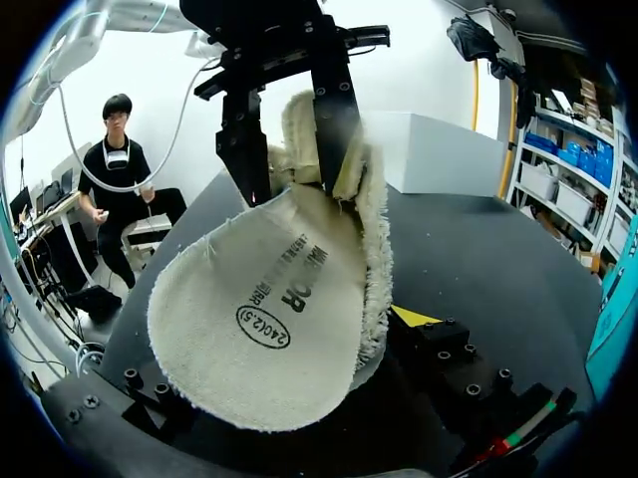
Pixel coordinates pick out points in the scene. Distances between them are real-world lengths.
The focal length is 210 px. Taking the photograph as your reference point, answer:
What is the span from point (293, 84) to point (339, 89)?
1.466 meters

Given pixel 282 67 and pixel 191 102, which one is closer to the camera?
pixel 282 67

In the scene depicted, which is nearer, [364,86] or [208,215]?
[208,215]

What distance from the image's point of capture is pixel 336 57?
3.51 inches

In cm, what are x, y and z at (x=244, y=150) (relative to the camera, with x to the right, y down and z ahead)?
(-4.5, -5.1, 11.1)

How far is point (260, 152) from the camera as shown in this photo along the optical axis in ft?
0.385

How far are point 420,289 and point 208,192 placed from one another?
0.370 m

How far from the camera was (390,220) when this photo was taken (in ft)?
0.834

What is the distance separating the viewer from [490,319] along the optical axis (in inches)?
4.57

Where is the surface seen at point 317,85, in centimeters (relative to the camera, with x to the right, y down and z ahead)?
(-0.2, -8.5, 9.6)

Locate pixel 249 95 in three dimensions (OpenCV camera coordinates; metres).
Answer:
(-0.045, -0.091, 0.108)

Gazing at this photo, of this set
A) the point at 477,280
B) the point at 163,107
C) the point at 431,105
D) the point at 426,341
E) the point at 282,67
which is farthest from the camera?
the point at 431,105

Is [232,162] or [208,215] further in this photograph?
[208,215]

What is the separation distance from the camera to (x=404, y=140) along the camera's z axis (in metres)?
0.306

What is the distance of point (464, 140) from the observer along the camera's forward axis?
297mm

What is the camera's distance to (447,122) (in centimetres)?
27.6

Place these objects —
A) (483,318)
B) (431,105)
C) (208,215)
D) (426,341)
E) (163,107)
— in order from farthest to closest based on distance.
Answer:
(431,105)
(163,107)
(208,215)
(483,318)
(426,341)

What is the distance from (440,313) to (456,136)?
0.326 metres

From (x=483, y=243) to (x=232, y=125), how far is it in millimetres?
294

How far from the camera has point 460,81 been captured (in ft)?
3.606

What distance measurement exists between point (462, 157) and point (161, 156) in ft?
5.936

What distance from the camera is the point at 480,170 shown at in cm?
33.8

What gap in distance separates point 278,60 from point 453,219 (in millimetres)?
290
